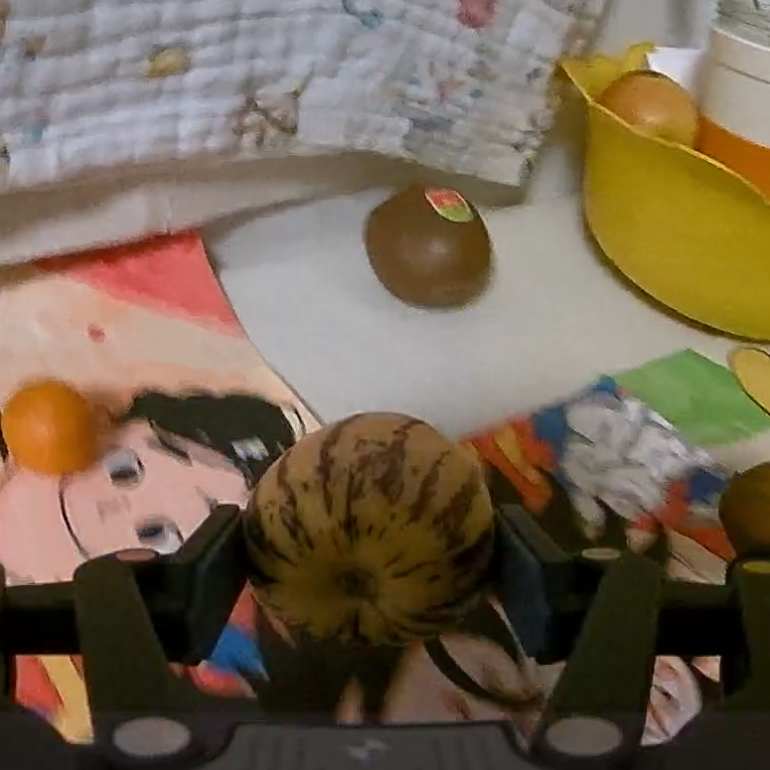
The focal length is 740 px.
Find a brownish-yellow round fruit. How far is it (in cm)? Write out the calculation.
Pixel: (369, 532)
Endpoints: (244, 529), (493, 529)
Size in pixels = 493 - 244 = 249 px
Real size ~ 4.7 cm
Depth = focal length * real size / size in pixels = 740 * 4.7 / 249 = 14.0 cm
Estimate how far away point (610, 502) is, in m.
0.26
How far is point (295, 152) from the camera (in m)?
0.31
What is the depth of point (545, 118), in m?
0.37
